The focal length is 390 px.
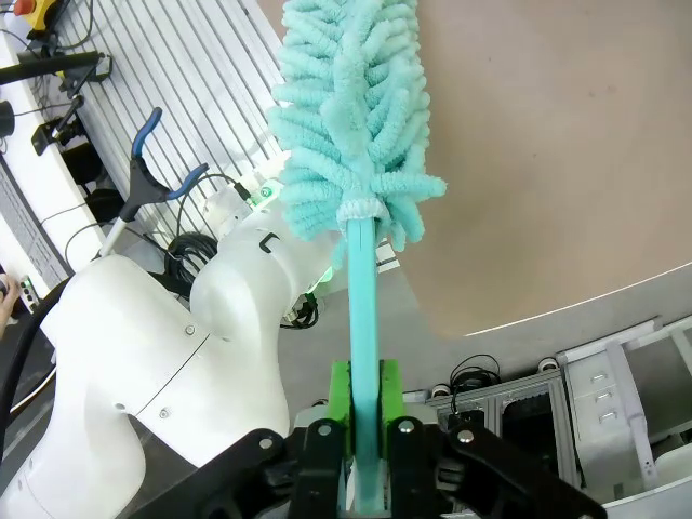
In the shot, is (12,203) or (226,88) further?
(12,203)

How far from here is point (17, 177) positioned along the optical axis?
2.062ft

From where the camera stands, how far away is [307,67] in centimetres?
12.8

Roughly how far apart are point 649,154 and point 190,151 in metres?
0.65

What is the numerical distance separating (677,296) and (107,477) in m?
1.77

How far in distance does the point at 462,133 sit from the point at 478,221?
9.4 centimetres

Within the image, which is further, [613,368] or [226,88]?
[613,368]

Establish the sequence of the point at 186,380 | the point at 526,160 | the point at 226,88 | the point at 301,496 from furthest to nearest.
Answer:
the point at 226,88, the point at 526,160, the point at 186,380, the point at 301,496

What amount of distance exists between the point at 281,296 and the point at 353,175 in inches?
12.78

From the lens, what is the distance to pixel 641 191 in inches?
12.40

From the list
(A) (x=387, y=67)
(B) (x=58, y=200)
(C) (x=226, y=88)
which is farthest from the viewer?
(B) (x=58, y=200)

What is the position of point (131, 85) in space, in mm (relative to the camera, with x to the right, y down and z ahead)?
(-376, -323, 572)

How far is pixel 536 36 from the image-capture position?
0.28 metres

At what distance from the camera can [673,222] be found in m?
0.32

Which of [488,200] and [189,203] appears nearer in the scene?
[488,200]

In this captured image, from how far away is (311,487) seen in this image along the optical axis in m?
0.08

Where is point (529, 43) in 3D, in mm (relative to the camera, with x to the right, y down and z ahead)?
(171, -206, 289)

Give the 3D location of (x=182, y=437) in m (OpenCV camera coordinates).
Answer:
(-0.136, 0.144, 0.291)

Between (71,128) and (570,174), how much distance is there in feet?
2.68

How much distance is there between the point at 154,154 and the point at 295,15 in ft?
1.95

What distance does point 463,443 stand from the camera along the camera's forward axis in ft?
0.30

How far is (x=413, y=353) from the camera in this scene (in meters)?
1.62

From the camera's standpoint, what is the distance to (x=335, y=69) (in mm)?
120
